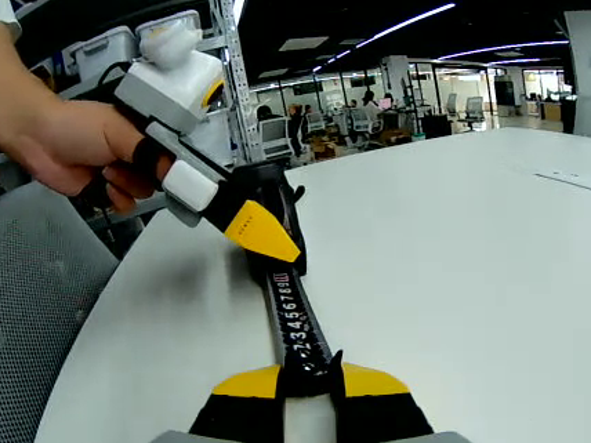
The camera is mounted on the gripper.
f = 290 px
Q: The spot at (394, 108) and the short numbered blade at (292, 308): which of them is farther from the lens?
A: the spot at (394, 108)
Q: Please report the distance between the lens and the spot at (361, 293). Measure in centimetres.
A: 18.0 centimetres
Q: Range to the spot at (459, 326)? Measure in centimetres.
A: 12.9 centimetres
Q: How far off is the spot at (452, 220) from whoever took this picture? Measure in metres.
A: 0.246 metres
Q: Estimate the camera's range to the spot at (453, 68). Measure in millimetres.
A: 4944 millimetres
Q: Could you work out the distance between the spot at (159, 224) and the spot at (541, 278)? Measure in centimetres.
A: 52.6 centimetres
